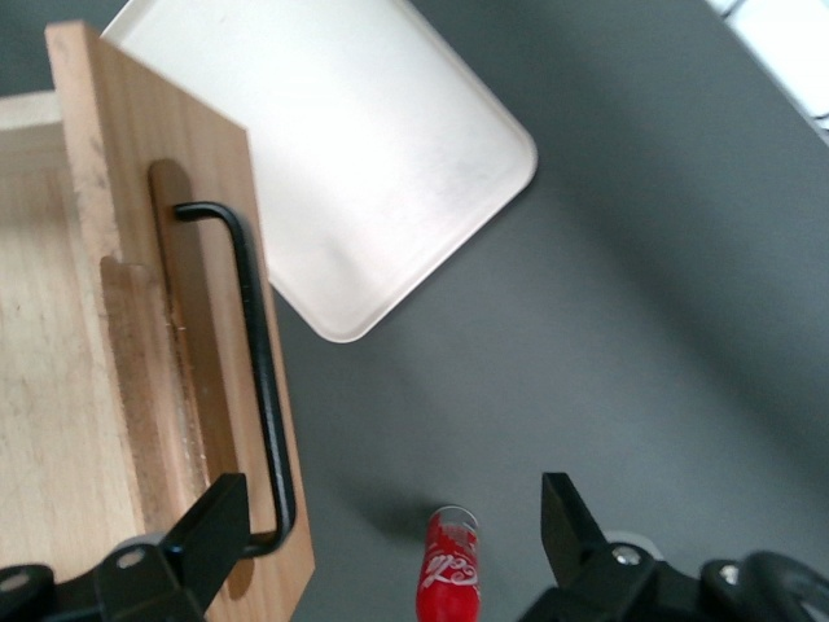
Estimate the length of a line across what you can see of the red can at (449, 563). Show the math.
True size ≈ 4.9 cm
Opposite edges: (422, 563), (478, 563)
Size in the image = 478 - 422 = 56 px
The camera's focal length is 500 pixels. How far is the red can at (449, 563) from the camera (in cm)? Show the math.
Depth = focal length · true size / size in the image = 500 · 4.9 / 56 = 43.8 cm
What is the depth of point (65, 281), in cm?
25.6
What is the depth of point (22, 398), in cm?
26.6
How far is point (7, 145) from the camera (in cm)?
20.4
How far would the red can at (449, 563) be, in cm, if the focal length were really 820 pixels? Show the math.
Depth = focal length · true size / size in the image = 820 · 4.9 / 56 = 71.8 cm
